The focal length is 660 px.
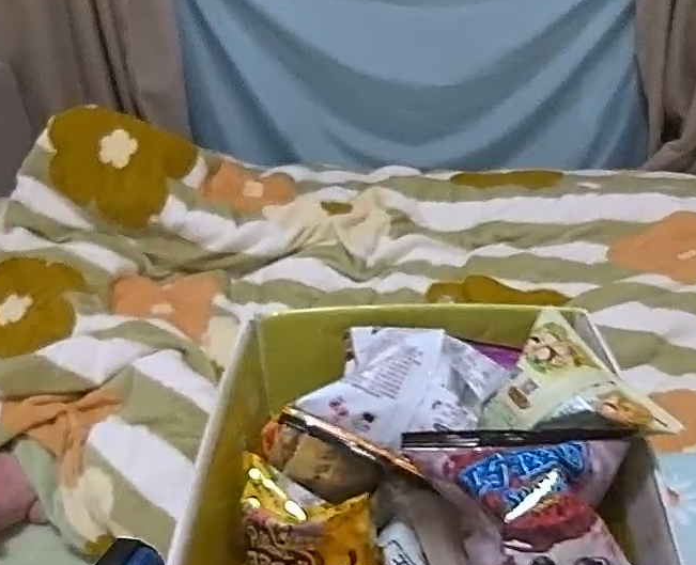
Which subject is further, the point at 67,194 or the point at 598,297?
the point at 67,194

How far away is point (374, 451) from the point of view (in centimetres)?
39.6

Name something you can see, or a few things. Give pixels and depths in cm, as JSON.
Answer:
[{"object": "gold bag", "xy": [306, 544], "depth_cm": 36.1}, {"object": "purple-and-blue bag", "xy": [536, 527], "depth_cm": 28.9}, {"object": "pale green pouch", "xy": [563, 377], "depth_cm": 38.5}]

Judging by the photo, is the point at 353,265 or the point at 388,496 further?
the point at 353,265

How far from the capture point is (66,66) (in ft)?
4.920

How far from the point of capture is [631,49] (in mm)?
1580

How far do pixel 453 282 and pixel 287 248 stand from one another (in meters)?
0.324

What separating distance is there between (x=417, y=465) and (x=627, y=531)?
0.140 meters

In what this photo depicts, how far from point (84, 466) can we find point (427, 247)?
0.727m

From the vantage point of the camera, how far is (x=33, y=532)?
2.738 ft

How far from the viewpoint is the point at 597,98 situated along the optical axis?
1.677 m

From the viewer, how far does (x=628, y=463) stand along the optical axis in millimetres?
375

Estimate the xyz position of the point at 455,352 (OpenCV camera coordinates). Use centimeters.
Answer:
(7.0, 4.5, 42.0)

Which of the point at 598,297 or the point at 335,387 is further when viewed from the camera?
the point at 598,297

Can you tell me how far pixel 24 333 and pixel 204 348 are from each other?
34.5cm

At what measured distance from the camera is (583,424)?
35.8 centimetres

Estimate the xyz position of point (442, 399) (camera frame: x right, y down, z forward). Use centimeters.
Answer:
(5.7, 7.1, 39.4)

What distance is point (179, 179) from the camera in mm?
1309
